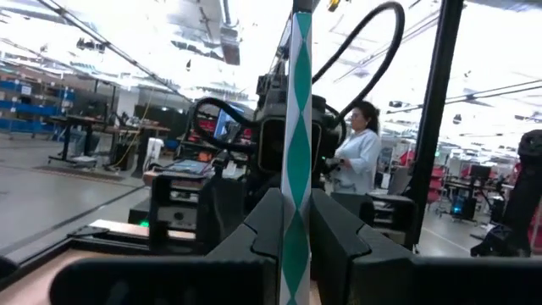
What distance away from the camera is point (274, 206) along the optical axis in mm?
86

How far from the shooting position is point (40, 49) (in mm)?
4703

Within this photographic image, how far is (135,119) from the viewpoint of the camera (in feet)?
16.36

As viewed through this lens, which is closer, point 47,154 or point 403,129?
point 403,129

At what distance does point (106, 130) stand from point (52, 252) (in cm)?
512.7

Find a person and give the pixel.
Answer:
(360, 161)

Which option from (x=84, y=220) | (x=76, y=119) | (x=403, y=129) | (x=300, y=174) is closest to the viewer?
(x=300, y=174)

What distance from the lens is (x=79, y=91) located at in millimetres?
4842

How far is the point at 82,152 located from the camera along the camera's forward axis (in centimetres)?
493.1

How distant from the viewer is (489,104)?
175.64 inches

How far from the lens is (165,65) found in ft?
16.25

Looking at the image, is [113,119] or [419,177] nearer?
[419,177]

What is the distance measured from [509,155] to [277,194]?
236.76 inches

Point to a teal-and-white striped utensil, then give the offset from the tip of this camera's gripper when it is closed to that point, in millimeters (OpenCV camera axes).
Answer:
(295,127), offset (-1, -29, -5)

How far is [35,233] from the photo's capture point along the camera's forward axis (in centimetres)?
235.7

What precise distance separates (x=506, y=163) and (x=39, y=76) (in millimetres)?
8188

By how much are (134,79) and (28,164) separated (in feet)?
7.05

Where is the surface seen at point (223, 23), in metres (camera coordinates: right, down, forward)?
(-0.773, -2.086, 4.331)

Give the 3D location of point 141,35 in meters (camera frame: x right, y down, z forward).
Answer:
(-2.373, -2.155, 4.901)
